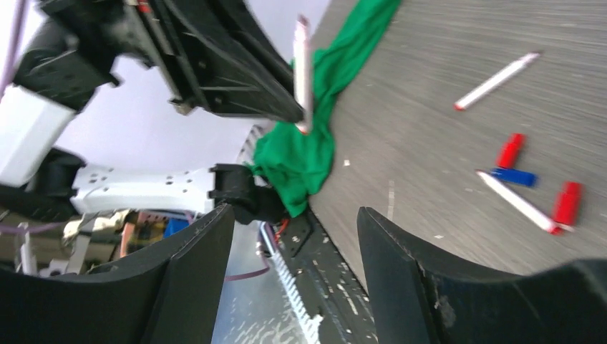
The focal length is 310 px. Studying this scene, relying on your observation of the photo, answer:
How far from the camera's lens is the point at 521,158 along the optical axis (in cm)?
28.2

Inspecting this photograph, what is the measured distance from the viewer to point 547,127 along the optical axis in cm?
27.1

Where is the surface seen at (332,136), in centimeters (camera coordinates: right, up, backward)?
(5.6, 6.7, -52.6)

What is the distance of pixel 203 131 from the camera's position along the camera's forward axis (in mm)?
768

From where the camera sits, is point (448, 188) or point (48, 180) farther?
point (48, 180)

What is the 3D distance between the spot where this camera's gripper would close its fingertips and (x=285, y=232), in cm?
41.3

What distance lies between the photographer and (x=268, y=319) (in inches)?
21.13

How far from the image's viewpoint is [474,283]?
51 mm

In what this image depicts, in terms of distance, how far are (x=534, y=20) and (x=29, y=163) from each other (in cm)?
57.9

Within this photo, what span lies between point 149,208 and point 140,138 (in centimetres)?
30.8

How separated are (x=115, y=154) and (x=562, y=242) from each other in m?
0.791

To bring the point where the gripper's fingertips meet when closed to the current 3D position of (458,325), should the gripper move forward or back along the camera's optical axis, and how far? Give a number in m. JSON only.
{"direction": "back", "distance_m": 0.092}

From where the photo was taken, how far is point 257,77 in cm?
20.2

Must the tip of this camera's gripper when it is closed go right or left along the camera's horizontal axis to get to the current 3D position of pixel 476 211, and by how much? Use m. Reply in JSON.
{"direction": "right", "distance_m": 0.177}

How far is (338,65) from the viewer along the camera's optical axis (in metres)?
0.529

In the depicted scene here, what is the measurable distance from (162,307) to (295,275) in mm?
452

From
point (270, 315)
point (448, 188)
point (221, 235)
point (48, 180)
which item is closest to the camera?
point (221, 235)

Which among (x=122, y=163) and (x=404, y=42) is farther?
(x=122, y=163)

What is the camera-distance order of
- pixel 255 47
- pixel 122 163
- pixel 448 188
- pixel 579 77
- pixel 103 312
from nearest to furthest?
pixel 103 312 → pixel 255 47 → pixel 579 77 → pixel 448 188 → pixel 122 163

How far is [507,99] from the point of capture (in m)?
0.306

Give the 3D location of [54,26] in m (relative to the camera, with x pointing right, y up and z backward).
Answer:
(-0.203, 0.123, -0.252)

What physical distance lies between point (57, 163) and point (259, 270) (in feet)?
1.207

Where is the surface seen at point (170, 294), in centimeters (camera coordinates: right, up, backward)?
(-3.3, -3.0, -7.9)

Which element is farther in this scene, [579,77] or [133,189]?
[133,189]

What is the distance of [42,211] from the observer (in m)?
0.416

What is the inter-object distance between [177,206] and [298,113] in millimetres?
340

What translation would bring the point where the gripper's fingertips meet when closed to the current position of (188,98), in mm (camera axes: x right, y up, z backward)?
(-81, 77, -85)
